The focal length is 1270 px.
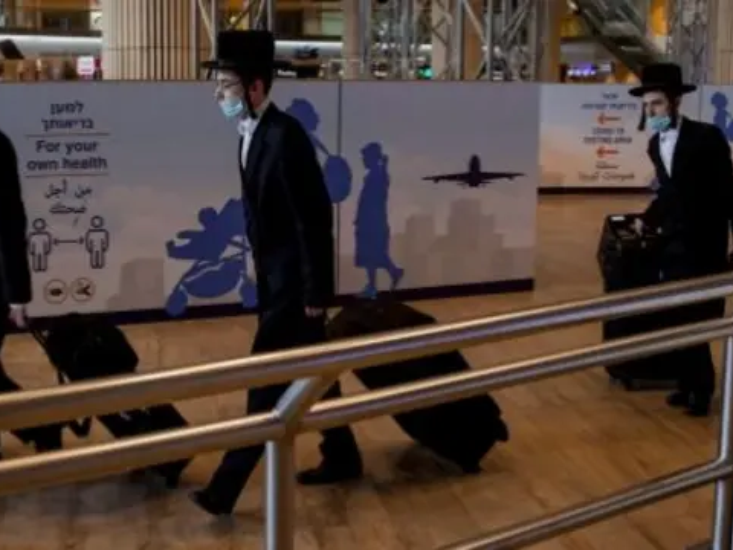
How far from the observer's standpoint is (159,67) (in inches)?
535

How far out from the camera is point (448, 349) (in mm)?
2496

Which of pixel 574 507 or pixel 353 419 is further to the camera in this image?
pixel 574 507

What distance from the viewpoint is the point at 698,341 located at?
332cm

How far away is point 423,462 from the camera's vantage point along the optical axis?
5529mm

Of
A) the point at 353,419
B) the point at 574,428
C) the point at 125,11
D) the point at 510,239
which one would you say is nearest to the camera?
the point at 353,419

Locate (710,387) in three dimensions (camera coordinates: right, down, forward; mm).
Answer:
(1691, 552, 6311)

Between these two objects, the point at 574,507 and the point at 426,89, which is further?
the point at 426,89

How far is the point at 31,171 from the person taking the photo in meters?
7.91

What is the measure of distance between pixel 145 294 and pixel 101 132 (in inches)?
44.0

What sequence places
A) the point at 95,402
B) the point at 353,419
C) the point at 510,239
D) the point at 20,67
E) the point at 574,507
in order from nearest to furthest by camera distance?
the point at 95,402, the point at 353,419, the point at 574,507, the point at 510,239, the point at 20,67

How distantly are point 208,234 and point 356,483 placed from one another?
11.9 feet

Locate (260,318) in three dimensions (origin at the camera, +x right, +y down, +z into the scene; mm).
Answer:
(-396, 162, 4740)

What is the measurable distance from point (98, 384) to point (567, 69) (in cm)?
2840

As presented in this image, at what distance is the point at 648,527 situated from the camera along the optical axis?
4713 millimetres

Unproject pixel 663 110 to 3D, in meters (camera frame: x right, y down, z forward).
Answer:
(1.45, -0.80, 6.27)

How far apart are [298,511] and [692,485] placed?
70.2 inches

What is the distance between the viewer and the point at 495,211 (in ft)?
31.1

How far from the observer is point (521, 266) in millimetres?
9782

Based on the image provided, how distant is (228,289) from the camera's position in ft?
28.5

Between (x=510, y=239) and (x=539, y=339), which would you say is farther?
(x=510, y=239)

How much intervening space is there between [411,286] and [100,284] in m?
2.32

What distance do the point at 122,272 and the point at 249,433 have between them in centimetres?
622
